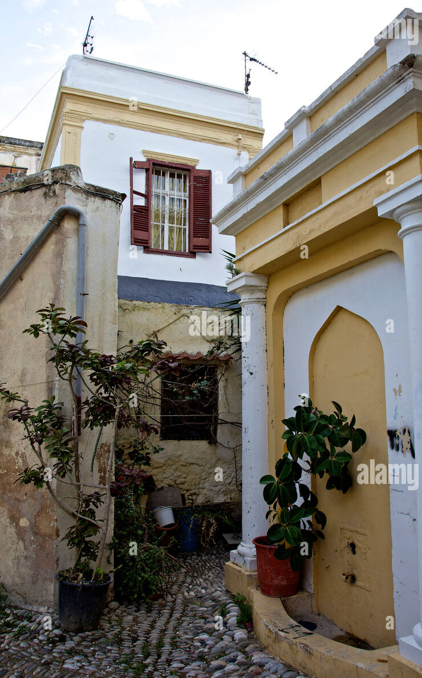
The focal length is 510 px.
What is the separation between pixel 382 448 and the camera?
3674mm

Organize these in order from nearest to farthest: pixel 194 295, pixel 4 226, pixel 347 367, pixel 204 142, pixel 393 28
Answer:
pixel 393 28 < pixel 347 367 < pixel 4 226 < pixel 194 295 < pixel 204 142

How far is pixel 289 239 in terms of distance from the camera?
177 inches

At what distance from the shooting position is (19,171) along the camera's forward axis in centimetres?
1565

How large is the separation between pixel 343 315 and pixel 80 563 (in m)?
3.07

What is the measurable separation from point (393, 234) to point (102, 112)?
7390 millimetres

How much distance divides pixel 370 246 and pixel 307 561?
9.19 ft

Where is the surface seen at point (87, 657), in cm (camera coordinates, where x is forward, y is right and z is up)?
(364, -90, -232)

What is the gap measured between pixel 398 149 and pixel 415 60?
1.63 feet

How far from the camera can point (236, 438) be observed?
24.3 ft

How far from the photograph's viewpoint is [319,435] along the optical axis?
3.78 m

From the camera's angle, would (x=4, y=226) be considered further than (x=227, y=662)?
Yes

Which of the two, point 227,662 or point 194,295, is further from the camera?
point 194,295

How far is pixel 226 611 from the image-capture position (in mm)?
4554

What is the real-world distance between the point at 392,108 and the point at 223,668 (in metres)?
3.98

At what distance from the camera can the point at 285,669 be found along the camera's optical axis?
11.4 feet

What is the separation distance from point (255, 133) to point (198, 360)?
560cm

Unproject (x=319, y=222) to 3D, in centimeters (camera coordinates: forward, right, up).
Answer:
(407, 87, 93)

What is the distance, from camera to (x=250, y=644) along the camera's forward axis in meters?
3.93

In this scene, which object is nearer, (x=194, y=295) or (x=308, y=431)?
(x=308, y=431)

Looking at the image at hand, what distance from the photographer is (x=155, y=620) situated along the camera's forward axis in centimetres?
439

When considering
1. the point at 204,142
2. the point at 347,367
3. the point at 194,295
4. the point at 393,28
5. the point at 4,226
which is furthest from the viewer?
the point at 204,142

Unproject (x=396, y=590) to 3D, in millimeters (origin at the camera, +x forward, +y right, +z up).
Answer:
(3377, 1262, -1712)
